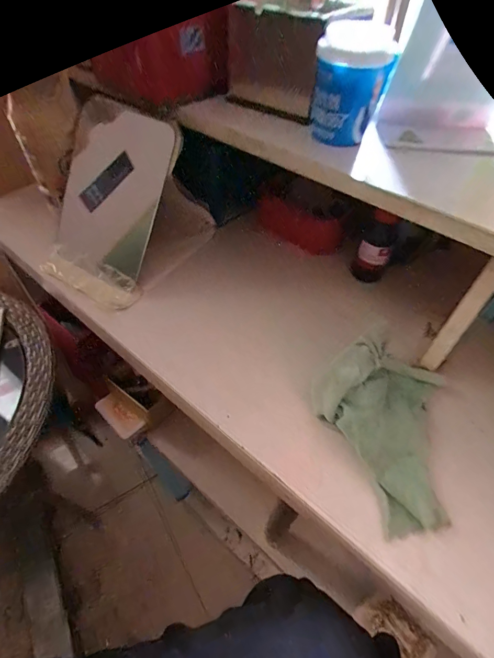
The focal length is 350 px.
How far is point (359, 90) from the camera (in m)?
0.274
